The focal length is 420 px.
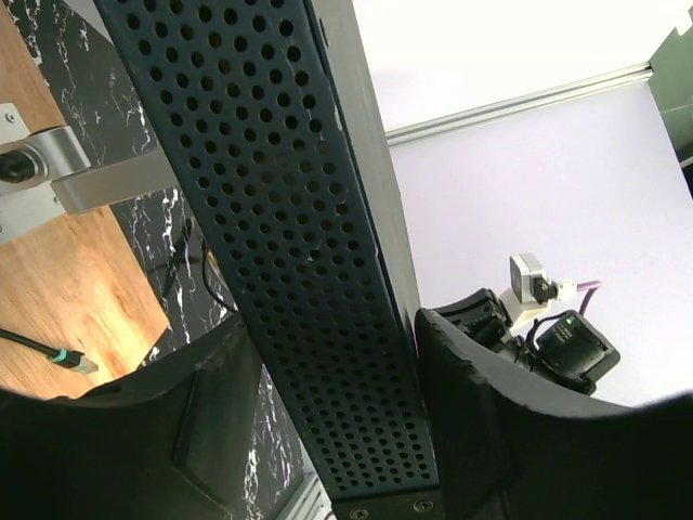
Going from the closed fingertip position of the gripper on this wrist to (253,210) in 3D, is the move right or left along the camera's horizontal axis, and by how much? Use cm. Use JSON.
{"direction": "left", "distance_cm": 2.1}

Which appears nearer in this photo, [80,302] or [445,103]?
[80,302]

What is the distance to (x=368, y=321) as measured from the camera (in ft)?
0.374

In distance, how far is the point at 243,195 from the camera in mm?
100

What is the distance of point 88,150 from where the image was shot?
0.465m

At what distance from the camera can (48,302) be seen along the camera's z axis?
35.4cm

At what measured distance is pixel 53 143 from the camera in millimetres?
314

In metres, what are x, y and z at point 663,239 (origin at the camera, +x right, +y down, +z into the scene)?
(0.704, -0.053, 0.932)

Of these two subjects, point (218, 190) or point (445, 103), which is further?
point (445, 103)

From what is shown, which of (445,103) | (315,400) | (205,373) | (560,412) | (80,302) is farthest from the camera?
(445,103)

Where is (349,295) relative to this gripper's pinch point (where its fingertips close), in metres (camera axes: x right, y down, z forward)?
(0.002, -0.011, -0.038)

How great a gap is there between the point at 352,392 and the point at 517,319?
0.353 m

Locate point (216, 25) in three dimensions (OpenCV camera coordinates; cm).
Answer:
(-2.6, -4.7, 8.3)

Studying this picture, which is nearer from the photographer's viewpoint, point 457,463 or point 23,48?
point 457,463

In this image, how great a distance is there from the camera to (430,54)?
2.478 feet

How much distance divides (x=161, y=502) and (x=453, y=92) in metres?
0.965

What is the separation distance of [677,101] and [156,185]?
2.460 m

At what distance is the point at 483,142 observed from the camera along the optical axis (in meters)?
1.000

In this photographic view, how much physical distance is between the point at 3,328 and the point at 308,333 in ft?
1.033

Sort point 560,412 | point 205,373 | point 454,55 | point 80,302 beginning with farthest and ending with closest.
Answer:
point 454,55 → point 80,302 → point 205,373 → point 560,412

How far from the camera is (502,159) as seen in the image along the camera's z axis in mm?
991

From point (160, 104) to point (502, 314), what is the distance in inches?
16.04

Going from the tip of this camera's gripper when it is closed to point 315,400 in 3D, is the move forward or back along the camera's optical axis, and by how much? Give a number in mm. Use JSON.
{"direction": "back", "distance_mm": 20}

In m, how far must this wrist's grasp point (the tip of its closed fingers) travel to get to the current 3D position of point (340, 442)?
0.041

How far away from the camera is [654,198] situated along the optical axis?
37.02 inches

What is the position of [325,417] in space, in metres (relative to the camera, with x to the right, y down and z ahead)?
(-0.007, 0.048, 0.132)

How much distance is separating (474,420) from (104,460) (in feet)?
0.214
